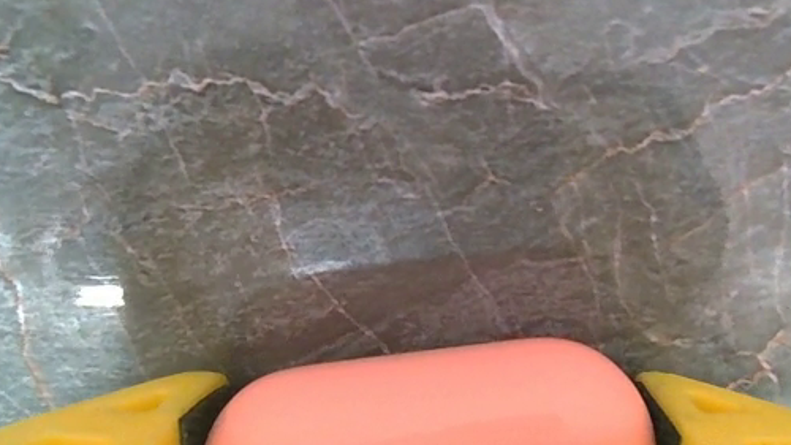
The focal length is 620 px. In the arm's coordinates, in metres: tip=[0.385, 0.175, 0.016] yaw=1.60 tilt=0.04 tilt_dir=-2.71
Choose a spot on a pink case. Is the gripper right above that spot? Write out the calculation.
Pink case: pixel (426, 434)
Where the gripper would land: (431, 400)
Error right in the image ≈ -0.001 m
Error up in the image ≈ 0.012 m (measured parallel to the ground, though from here the point appears below the landing spot)
Image right, in the arm's axes = (cos(yaw), sin(yaw)) = (cos(1.60), sin(1.60)) = (-0.029, 1.000)
Image up, in the arm's axes = (-sin(yaw), cos(yaw)) = (-1.000, -0.029)
Move = error right * image right + error up * image up = -0.001 * (-0.029, 1.000) + 0.012 * (-1.000, -0.029) = (-0.012, -0.001) m
Target = tip + move = (0.385, 0.175) + (-0.012, -0.001) = (0.373, 0.174) m
Distance to move = sqrt((-0.012)^2 + (-0.001)^2) = 0.012 m
Lined up (within 0.02 m)? 0.012 < 0.02, so yes
